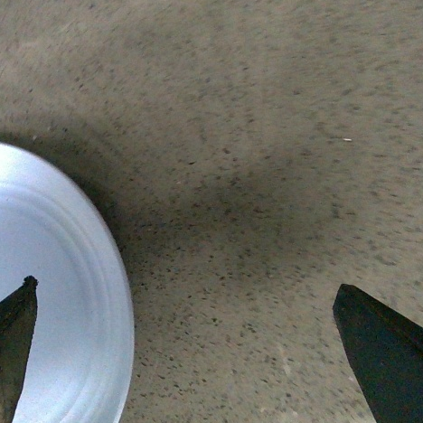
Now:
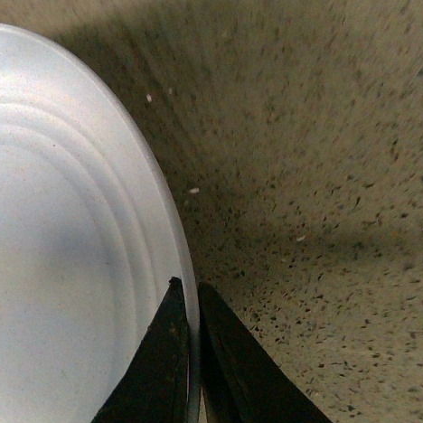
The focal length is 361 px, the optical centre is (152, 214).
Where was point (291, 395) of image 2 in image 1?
on the gripper
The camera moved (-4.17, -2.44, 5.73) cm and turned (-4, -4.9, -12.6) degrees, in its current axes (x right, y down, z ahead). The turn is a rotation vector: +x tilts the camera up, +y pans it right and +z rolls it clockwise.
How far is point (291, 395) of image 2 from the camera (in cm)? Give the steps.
In image 1: it moves with the camera, so can't triangulate
Depth ~ 6.3 cm
